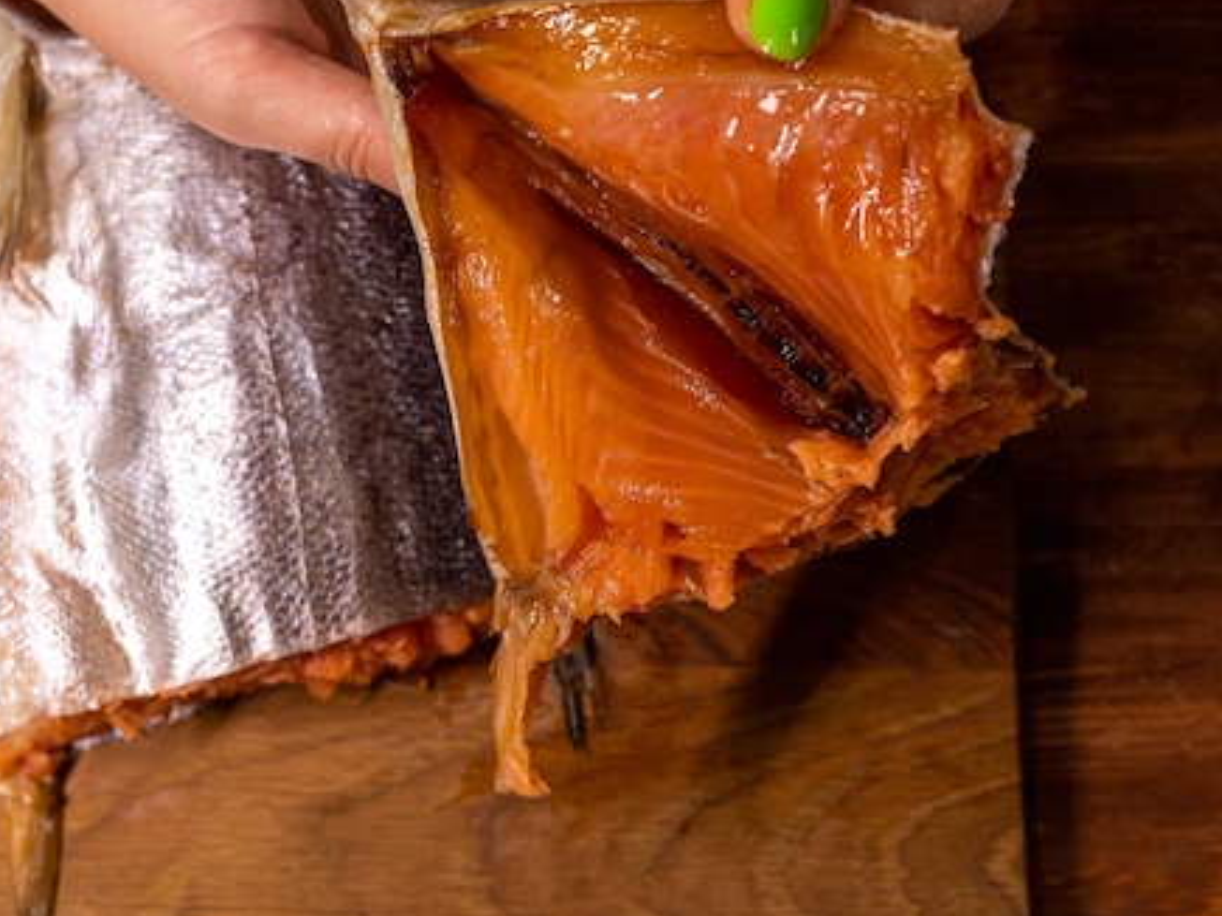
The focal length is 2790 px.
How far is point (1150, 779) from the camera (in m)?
0.524
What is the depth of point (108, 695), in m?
0.508
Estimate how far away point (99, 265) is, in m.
0.522
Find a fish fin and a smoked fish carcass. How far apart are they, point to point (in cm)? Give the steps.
Fish fin: pixel (9, 167), depth ≈ 52.9 cm
Smoked fish carcass: pixel (172, 417), depth ≈ 51.3 cm
Gap in the image plane ≈ 5.7 cm
Depth gap = 52.9 − 51.3 = 1.6 cm
Total distance = √(gap in the image plane² + depth gap²) = √(5.7² + 1.6²) = 5.9 cm
